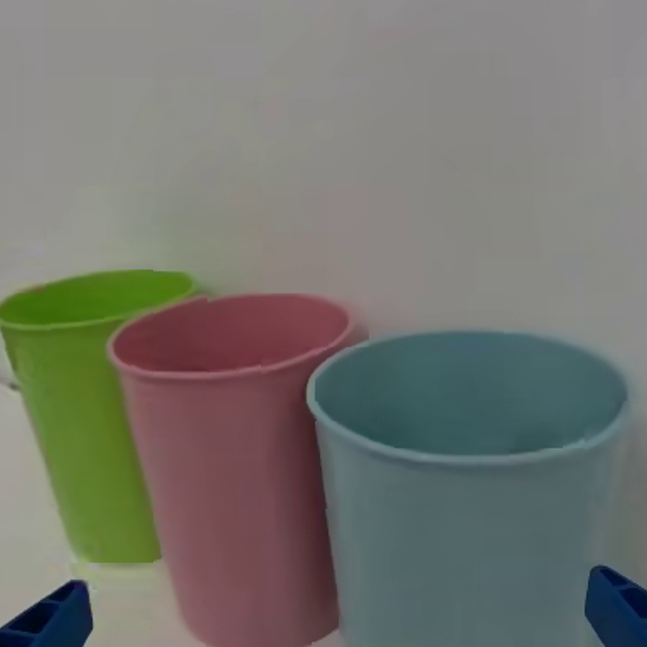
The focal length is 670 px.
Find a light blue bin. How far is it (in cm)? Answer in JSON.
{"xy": [467, 514], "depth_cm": 28.8}
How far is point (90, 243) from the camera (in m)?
0.674
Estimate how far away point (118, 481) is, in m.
0.542
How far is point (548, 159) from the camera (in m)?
0.366
